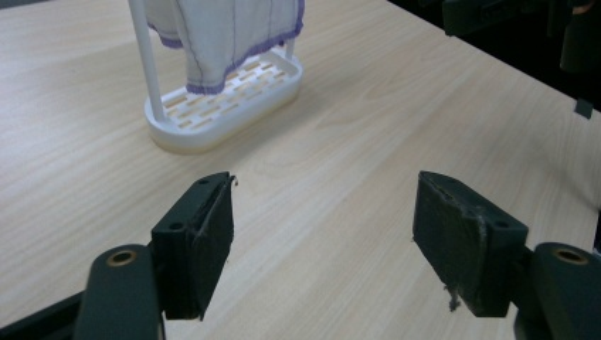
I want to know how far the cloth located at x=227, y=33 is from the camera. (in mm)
198 mm
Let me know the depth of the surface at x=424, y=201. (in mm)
93 mm
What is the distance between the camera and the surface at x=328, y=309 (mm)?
201 mm
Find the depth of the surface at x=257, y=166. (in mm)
263 mm
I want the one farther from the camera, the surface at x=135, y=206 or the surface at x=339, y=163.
the surface at x=339, y=163
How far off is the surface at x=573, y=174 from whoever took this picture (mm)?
337 mm
